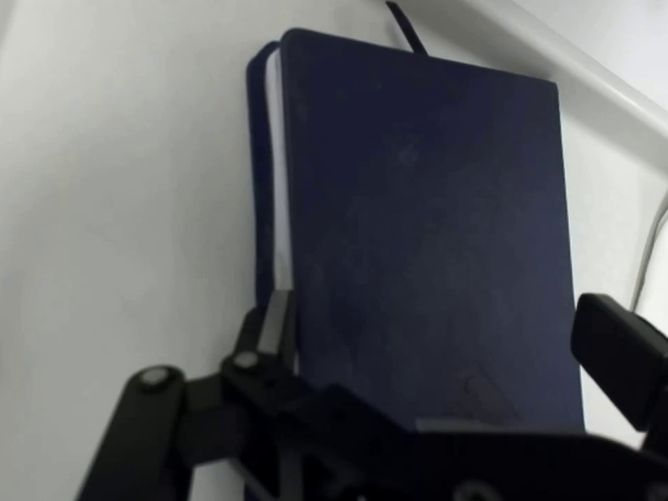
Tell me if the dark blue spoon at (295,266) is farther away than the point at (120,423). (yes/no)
I'd need a view that shows the dark blue spoon, and this one doesn't.
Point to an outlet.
I'd need a view that shows the outlet, and this one doesn't.
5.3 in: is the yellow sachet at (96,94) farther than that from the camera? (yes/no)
The camera can't see the yellow sachet from here.
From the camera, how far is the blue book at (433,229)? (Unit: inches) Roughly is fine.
7 in.
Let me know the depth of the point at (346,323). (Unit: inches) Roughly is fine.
6 in.
